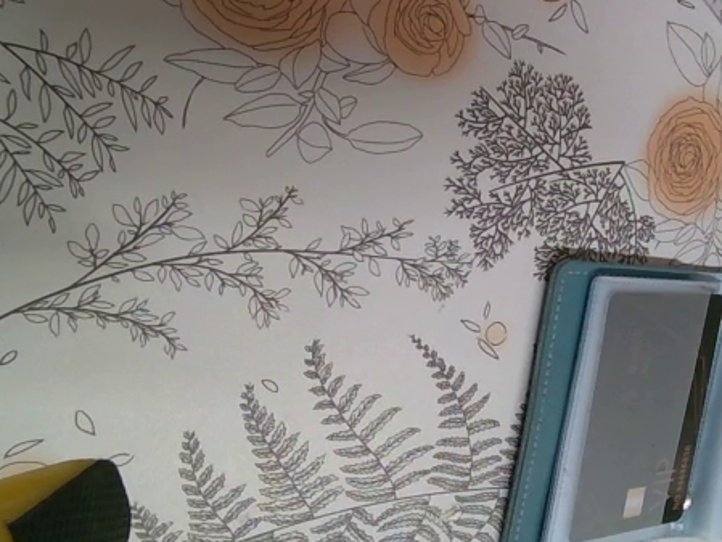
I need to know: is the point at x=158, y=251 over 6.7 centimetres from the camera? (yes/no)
Yes
